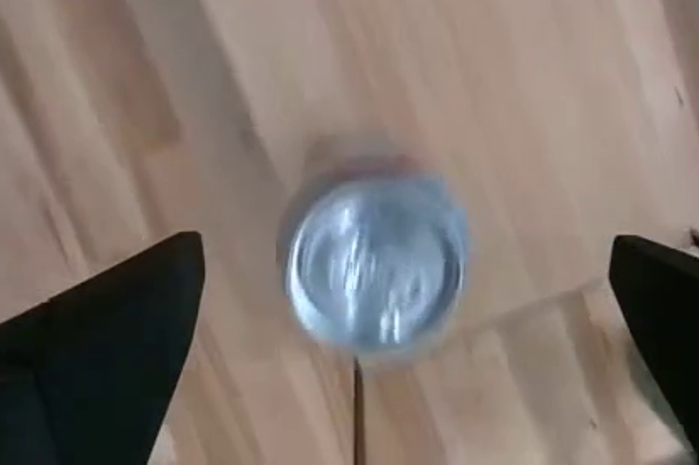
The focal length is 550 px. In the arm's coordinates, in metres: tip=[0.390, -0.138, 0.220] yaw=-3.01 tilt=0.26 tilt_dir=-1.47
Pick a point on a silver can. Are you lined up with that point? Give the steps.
Silver can: pixel (376, 268)
Spot straight below the gripper: (402, 202)
Gap right in the image ≈ -0.009 m
Gap up in the image ≈ -0.020 m
Image right, in the arm's axes = (cos(yaw), sin(yaw)) = (cos(-3.01), sin(-3.01)) = (-0.991, -0.131)
Image up, in the arm's axes = (-sin(yaw), cos(yaw)) = (0.131, -0.991)
Move = gap right × image right + gap up × image up = -0.009 × (-0.991, -0.131) + (-0.020) × (0.131, -0.991) = (0.006, 0.021) m
Goal = tip + move = (0.390, -0.138) + (0.006, 0.021) = (0.396, -0.117) m
Distance to move = √(0.006² + 0.021²) = 0.022 m
Lined up (within 0.02 m)? 0.022 ≥ 0.02, so no
